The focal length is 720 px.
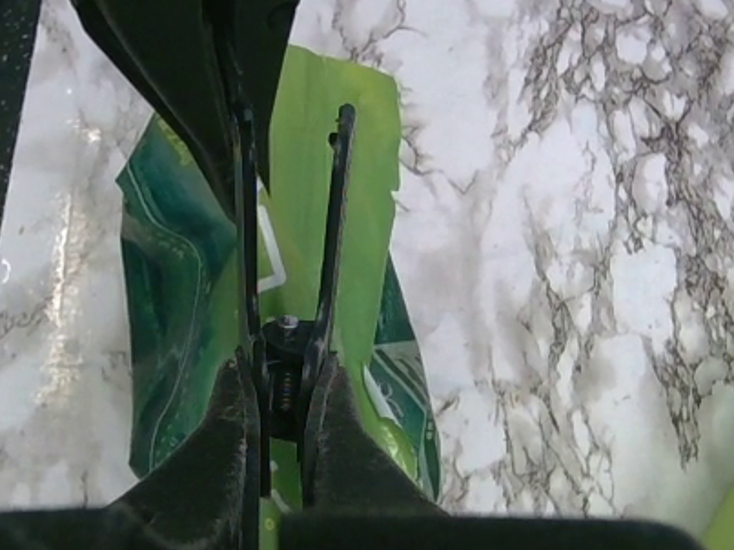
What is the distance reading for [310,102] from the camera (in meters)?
0.247

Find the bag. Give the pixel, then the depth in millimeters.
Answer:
(173,268), 269 millimeters

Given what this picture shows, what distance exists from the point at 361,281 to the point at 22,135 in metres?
0.236

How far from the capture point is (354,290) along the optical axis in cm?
25.4

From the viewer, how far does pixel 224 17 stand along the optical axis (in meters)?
0.158

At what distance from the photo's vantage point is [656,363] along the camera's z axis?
1.348 feet

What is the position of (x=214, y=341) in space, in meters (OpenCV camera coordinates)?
(-0.051, 0.022, 0.237)

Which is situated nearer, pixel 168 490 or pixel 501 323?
pixel 168 490

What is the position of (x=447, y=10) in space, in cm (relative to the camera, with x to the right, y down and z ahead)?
(4.9, -16.4, 44.9)

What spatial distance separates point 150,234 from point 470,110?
236 mm

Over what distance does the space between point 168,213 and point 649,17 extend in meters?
0.365

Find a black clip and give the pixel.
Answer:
[334, 213]

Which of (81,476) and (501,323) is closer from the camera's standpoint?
(81,476)

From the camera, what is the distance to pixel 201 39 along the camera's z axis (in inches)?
6.12

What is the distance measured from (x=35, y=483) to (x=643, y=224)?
0.363 metres

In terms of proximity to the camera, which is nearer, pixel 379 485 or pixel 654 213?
pixel 379 485

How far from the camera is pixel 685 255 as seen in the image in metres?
0.432

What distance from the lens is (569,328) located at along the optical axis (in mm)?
407

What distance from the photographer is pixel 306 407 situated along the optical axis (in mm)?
124
